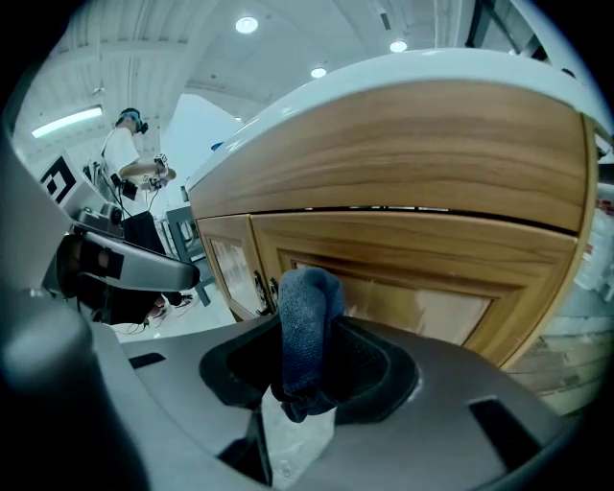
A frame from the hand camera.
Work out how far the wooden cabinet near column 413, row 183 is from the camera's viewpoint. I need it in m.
approx. 0.063 metres
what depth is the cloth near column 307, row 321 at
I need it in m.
approx. 0.082 metres
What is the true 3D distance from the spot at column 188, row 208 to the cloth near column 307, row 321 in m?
approx. 1.118 metres
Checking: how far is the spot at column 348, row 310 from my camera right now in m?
approx. 0.131 metres
